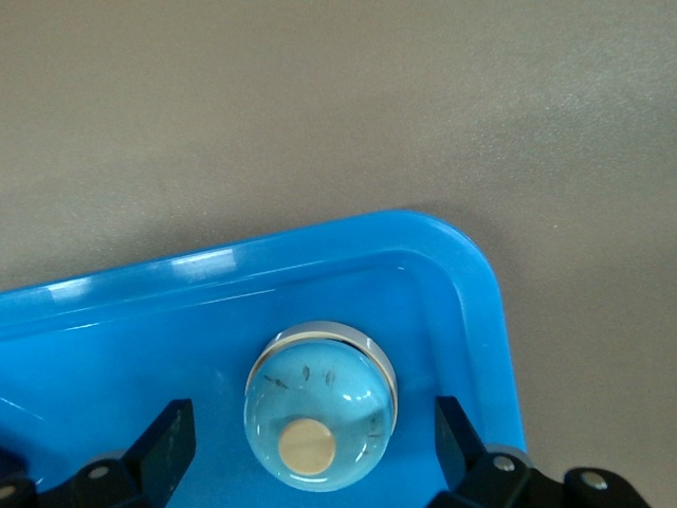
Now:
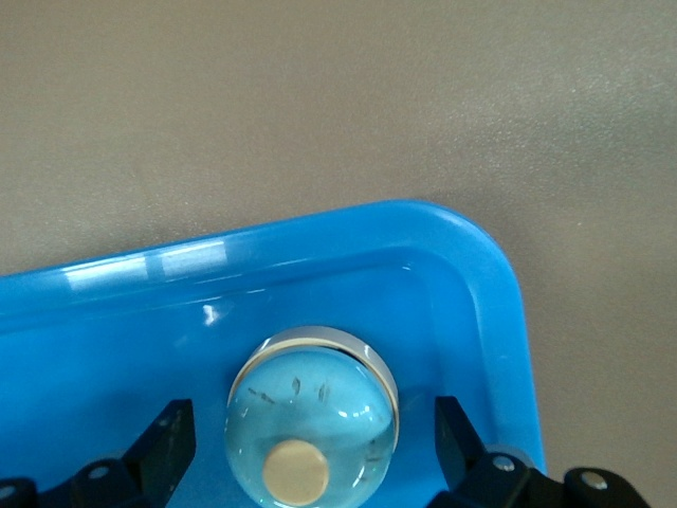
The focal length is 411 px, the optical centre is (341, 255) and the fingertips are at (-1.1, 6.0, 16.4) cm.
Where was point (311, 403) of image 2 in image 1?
[319, 388]
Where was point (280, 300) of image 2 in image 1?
[290, 298]
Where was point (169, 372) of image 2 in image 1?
[192, 363]
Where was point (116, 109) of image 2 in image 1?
[141, 131]
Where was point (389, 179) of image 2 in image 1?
[385, 189]
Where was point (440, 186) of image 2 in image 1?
[430, 195]
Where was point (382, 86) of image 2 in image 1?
[377, 106]
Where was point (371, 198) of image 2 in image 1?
[369, 207]
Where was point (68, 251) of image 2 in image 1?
[100, 258]
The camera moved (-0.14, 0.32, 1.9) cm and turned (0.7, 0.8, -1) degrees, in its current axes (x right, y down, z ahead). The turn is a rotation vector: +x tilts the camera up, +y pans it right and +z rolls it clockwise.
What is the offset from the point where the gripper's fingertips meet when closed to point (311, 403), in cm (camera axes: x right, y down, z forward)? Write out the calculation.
Same point in image 1: (319, 388)
Lens distortion: small
Corrected for the turn = (319, 388) rotated by (-0.7, -0.8, 1) degrees = (311, 393)
Parallax in y = 393 - 403 = -10 px
Pixels from centre = 393 - 255 = 138 px
Depth = (focal length * move down - pixels from centre * move ahead) / parallax = (411 * 0.32 - 138 * 1.9) / (-10) = (131.52 - 262.2) / (-10) = -130.68 / (-10) = 13.1 cm
Right of the camera = (x - centre x) * depth / focal length = (311 - 341) * 13.1 / 411 = -1.0 cm
Down from the camera = (y - centre y) * depth / focal length = (403 - 255) * 13.1 / 411 = 4.7 cm
From the fingertips = (right, down, depth) - fingertips = (-1.0, 4.7, 13.1) - (-1.1, 6.0, 16.4) = (0.1, -1.3, -3.3) cm
Would the fingertips close on that exact spot? maybe
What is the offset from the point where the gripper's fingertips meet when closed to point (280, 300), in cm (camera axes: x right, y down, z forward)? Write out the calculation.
Same point in image 1: (290, 298)
Lens distortion: small
Corrected for the turn = (290, 298) rotated by (-0.7, -0.8, 1) degrees = (283, 302)
Parallax in x = 283 - 280 = 3 px, too small to triangulate
Depth by eye: about 15.7 cm
Right of the camera = (x - centre x) * depth / focal length = (280 - 341) * 15.7 / 411 = -2.3 cm
Down from the camera = (y - centre y) * depth / focal length = (300 - 255) * 15.7 / 411 = 1.7 cm
From the fingertips = (right, down, depth) - fingertips = (-2.3, 1.7, 15.7) - (-1.1, 6.0, 16.4) = (-1.2, -4.3, -0.7) cm
Would the fingertips close on that exact spot? no
